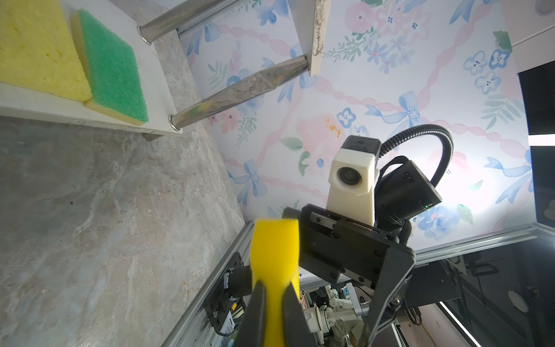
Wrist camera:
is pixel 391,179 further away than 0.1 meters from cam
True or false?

True

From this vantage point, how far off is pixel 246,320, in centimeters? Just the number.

6.8

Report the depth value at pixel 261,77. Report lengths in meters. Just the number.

0.334

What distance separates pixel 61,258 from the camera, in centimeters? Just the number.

21.6

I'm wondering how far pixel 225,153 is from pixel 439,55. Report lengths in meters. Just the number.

0.777

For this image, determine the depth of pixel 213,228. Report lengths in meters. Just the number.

0.518

